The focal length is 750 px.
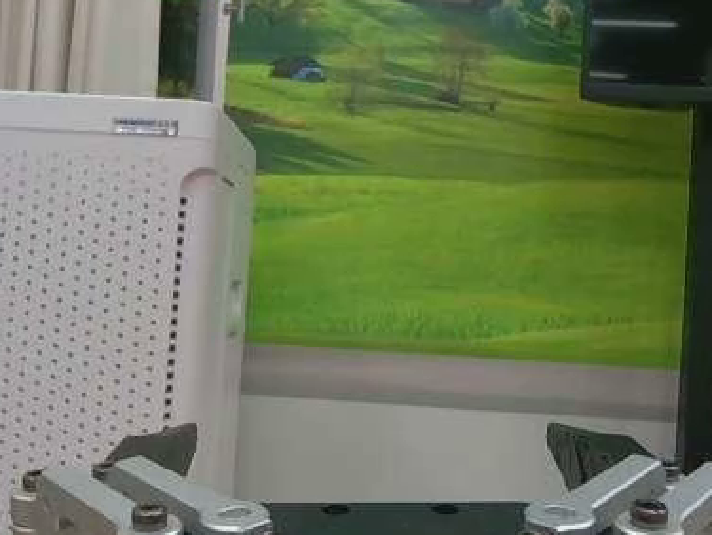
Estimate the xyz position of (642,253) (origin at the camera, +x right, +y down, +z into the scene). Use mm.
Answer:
(461, -23, 1220)

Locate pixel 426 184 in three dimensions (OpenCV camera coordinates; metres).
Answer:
(0.114, -0.136, 1.238)

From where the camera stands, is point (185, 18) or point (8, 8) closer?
point (8, 8)

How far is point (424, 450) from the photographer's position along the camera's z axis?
1.227m

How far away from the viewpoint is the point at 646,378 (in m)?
1.215

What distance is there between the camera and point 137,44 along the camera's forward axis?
1168 millimetres

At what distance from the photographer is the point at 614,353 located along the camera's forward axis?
1.218 m

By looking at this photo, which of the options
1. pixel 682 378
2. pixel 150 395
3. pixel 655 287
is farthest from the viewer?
pixel 655 287

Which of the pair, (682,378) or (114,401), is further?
(682,378)

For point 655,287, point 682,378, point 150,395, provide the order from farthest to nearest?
point 655,287 → point 682,378 → point 150,395

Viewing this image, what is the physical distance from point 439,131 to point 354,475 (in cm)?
58.2

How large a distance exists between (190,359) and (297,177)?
1.754 feet

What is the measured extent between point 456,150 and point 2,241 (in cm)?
72.9

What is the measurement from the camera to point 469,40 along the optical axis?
4.077 feet

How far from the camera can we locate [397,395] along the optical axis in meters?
1.230

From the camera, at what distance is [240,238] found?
956 millimetres

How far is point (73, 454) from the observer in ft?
2.499

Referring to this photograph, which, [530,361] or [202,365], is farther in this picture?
[530,361]

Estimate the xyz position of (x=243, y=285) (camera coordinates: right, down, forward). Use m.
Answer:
(-0.153, 0.024, 1.012)

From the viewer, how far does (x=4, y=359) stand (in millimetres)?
766

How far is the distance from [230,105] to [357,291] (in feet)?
1.231

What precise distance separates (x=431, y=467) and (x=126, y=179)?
2.354 feet

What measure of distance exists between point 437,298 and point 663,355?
37.2cm
